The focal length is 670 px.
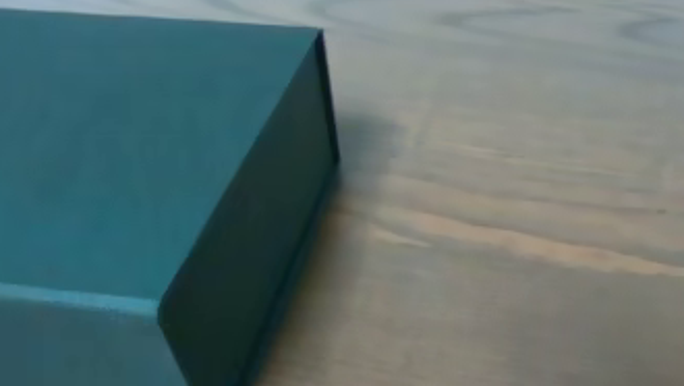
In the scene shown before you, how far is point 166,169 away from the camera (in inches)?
10.31

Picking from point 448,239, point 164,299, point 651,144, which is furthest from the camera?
point 651,144

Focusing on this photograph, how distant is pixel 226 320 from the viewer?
0.258 m

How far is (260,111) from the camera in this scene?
28.8cm

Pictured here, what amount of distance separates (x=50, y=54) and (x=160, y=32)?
49 mm

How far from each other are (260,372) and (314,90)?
13.5cm

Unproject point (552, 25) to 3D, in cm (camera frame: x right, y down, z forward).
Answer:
(15.8, -12.5, 50.1)

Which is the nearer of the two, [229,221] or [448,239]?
[229,221]

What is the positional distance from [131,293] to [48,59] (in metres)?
0.164

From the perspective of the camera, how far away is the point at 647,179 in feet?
1.157

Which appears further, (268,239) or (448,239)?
(448,239)

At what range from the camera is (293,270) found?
32.8 cm

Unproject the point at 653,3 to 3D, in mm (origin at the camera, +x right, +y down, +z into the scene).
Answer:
(248, -152, 519)

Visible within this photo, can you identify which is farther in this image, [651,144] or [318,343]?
[651,144]

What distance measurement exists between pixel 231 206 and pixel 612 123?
253 mm

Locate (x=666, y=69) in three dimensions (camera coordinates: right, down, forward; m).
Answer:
(0.221, -0.085, 0.440)

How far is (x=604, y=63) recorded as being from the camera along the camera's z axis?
0.452 meters

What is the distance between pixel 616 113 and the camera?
0.406 m

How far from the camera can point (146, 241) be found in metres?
0.231

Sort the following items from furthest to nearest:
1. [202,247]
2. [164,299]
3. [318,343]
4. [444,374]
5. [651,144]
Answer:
[651,144], [318,343], [444,374], [202,247], [164,299]

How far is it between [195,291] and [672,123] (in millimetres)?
305

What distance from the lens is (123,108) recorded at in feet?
0.972

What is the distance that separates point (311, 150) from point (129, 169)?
9.9cm
